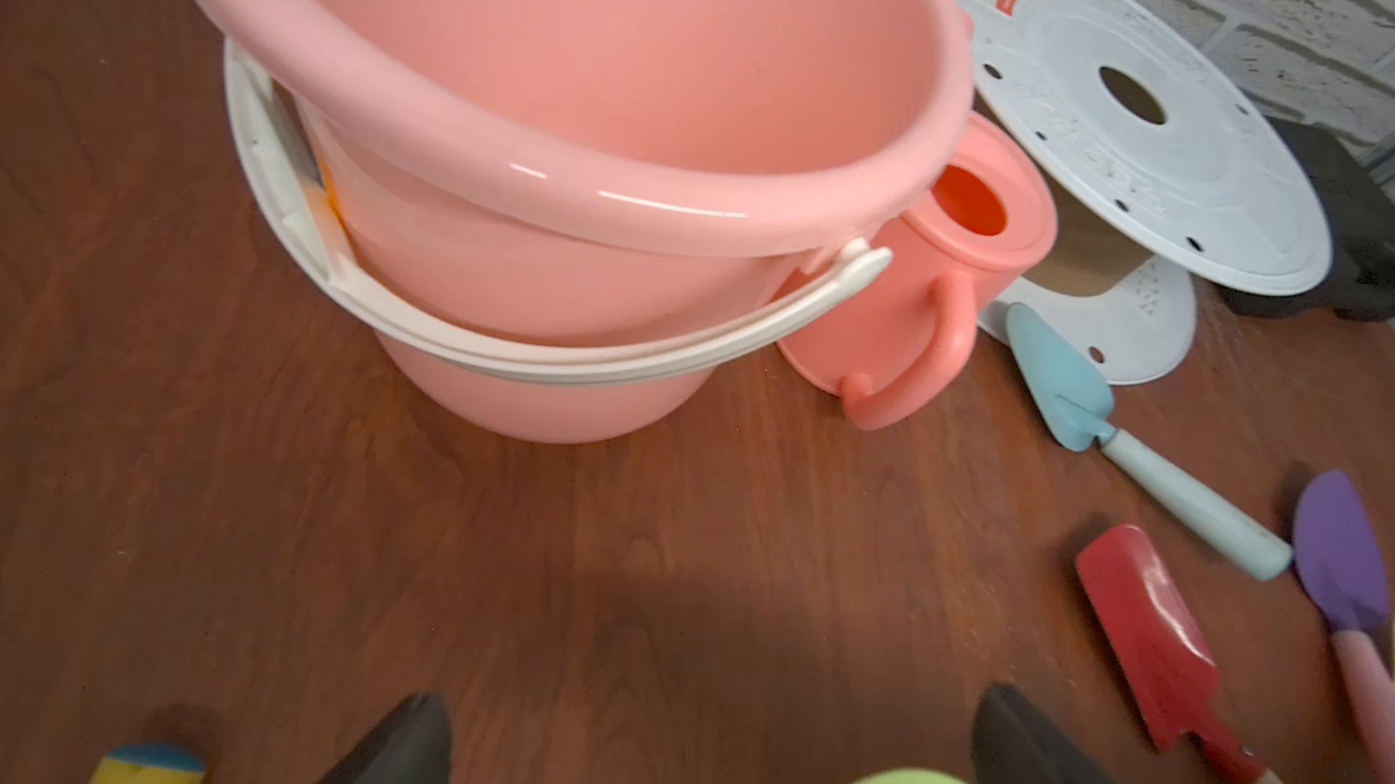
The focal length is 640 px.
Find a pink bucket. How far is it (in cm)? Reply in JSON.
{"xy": [606, 28], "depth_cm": 28.7}
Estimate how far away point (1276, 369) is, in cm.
48.8
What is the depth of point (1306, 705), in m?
0.346
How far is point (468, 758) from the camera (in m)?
0.218
